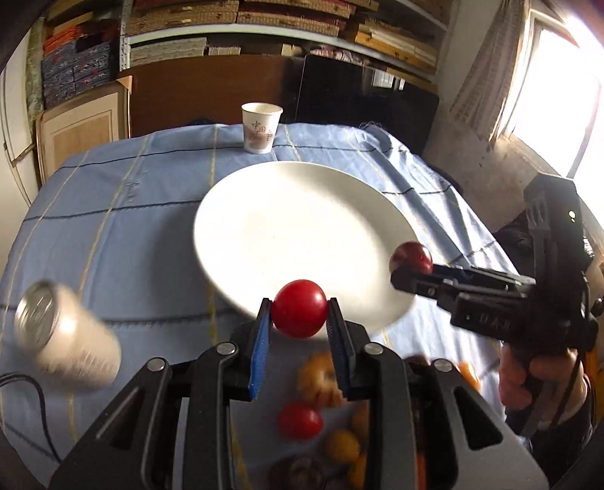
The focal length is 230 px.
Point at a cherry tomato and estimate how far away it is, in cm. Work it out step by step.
Location: (298, 312)
Edges: (299, 279), (299, 338)
Size in pixels = 338 − 279 = 59 px
Actual size ≈ 3.3 cm
Depth = focal length × actual size / size in pixels = 230 × 3.3 / 59 = 12.9 cm
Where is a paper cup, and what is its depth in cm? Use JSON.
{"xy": [261, 118], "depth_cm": 33.9}
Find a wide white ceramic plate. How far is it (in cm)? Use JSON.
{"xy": [275, 223], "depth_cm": 27.5}
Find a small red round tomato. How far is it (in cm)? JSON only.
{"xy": [298, 421], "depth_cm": 12.5}
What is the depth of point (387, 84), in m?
1.007
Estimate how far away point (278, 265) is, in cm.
23.5
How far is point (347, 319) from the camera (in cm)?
20.4
